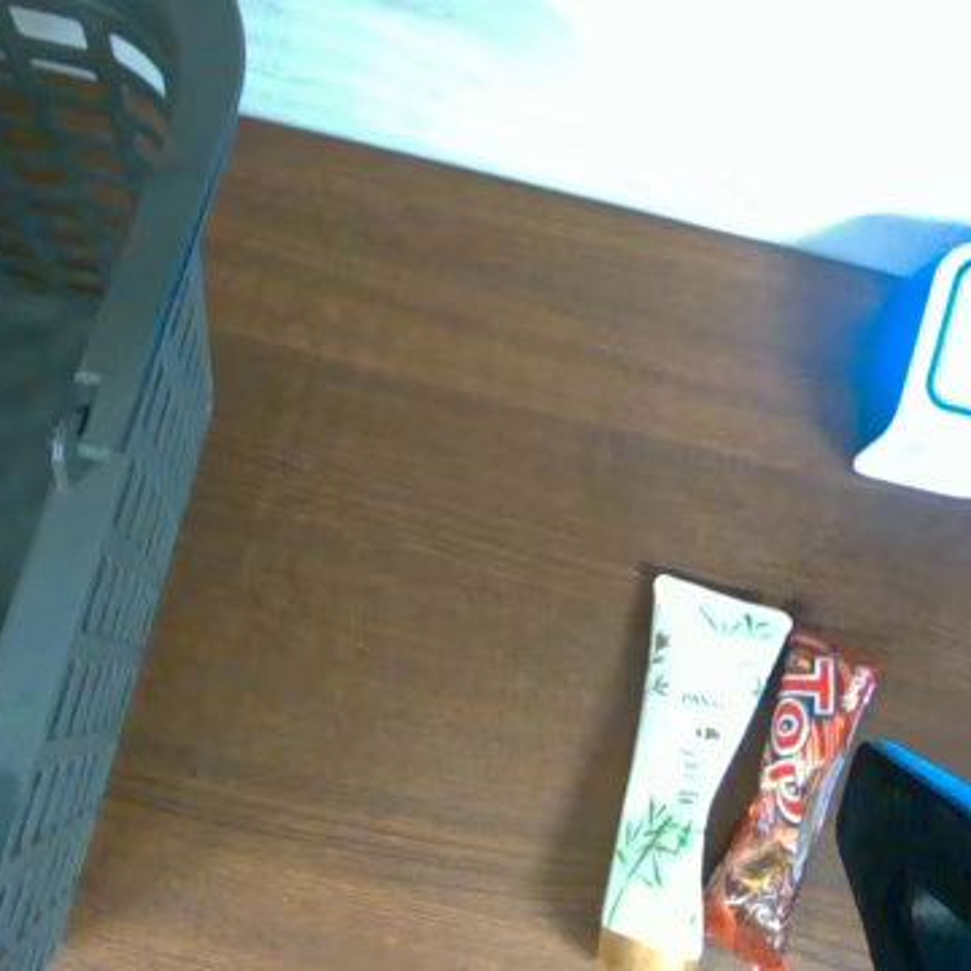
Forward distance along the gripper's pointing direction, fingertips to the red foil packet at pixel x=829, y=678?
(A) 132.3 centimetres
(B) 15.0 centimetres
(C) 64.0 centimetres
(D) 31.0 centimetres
D
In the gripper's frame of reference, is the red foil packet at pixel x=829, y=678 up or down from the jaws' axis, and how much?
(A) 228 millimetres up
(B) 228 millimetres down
B
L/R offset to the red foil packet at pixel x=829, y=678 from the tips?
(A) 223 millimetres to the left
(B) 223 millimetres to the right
B
